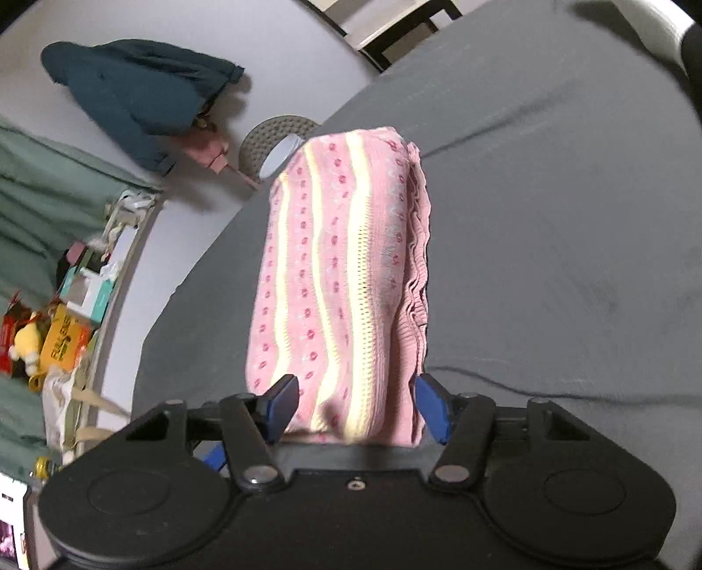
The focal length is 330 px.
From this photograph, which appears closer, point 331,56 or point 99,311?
point 99,311

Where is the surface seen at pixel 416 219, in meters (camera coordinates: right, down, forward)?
(0.045, -0.065, 0.239)

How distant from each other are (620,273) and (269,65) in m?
1.629

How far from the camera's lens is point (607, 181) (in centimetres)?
14.8

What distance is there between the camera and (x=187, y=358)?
0.497 meters

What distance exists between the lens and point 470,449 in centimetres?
6.4

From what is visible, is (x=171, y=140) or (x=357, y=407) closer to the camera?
(x=357, y=407)

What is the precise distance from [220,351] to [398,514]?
1.344 feet

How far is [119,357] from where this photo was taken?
77.4cm

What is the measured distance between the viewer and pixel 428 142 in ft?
0.914

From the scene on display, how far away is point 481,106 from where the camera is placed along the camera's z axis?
0.249 m

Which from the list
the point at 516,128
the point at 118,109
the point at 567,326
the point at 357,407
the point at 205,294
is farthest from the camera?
the point at 118,109

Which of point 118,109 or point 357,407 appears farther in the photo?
point 118,109

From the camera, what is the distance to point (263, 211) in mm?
489

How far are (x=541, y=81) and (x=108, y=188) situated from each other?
1466 mm

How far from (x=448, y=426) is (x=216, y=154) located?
1.454m

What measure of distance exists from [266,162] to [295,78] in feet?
1.527

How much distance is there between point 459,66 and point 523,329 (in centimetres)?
32.0

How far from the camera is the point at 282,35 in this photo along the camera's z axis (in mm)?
1084

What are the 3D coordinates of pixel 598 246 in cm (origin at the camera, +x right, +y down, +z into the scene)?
(13.5, -3.2, 14.5)

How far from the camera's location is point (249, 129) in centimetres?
143.9

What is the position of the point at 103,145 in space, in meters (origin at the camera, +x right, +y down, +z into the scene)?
(-1.157, -0.723, 1.019)

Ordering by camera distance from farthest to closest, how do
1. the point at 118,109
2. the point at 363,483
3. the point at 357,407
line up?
the point at 118,109, the point at 357,407, the point at 363,483
